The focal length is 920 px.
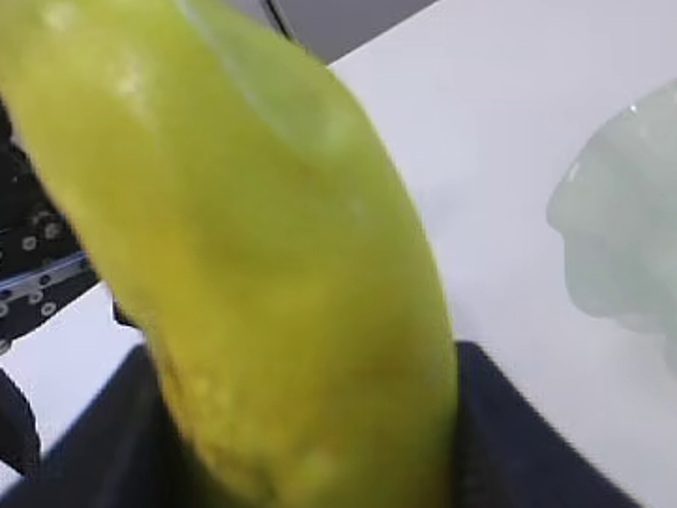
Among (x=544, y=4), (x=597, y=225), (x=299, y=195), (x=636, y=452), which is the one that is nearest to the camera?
(x=299, y=195)

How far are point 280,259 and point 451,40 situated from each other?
743 millimetres

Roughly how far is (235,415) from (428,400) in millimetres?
20

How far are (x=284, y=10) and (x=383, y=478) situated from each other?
1.322m

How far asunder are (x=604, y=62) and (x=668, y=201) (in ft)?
0.606

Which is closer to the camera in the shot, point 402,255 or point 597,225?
point 402,255

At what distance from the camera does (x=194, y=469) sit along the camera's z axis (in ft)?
0.327

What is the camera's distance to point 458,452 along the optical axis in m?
0.102

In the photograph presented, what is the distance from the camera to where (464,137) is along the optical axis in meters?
0.692

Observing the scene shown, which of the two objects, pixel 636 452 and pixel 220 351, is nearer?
pixel 220 351

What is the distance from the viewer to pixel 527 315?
54.7 cm

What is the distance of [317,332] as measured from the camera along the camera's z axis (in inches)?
3.57

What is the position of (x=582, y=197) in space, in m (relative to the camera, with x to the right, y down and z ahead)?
(0.138, -0.032, 0.525)

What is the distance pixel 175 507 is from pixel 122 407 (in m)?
0.017

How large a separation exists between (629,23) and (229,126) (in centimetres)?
68.9

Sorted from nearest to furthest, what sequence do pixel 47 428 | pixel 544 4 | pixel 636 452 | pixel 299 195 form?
pixel 299 195 → pixel 636 452 → pixel 47 428 → pixel 544 4

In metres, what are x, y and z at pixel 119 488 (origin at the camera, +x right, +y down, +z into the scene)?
(-0.020, 0.021, 0.086)

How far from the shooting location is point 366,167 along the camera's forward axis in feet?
0.308

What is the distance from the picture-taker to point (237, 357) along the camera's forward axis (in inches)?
3.60

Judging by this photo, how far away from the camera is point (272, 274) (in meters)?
0.089

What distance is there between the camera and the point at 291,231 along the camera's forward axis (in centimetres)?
8.9

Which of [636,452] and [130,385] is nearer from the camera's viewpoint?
[130,385]

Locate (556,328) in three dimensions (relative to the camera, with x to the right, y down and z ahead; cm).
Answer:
(12.3, 4.2, 53.3)
